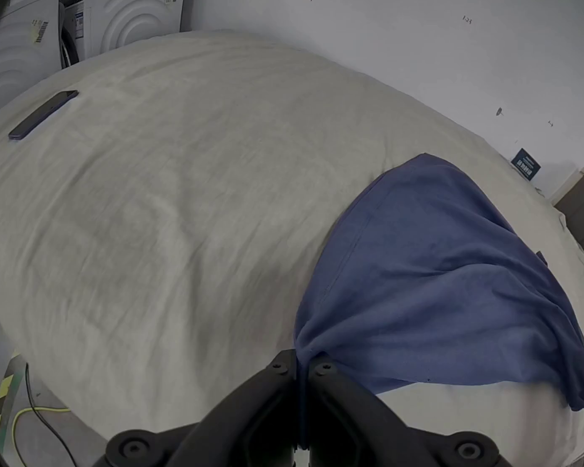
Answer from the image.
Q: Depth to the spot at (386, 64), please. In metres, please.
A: Around 0.817 metres.
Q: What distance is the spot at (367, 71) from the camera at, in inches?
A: Around 34.3 inches.
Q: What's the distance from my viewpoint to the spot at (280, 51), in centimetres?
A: Around 68.1 centimetres.
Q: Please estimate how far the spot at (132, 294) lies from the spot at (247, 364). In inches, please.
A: Around 4.0 inches.
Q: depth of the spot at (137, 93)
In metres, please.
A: Around 0.314 metres.
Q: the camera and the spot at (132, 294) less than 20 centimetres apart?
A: Yes.
